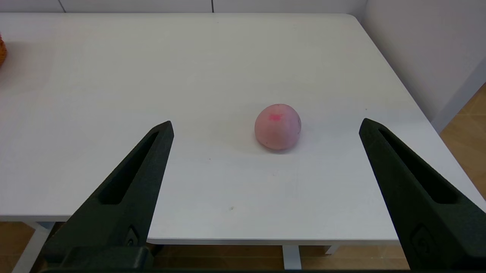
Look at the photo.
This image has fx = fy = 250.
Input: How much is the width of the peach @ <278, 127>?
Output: 5.7 centimeters
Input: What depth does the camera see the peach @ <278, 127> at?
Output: 28.4 centimeters
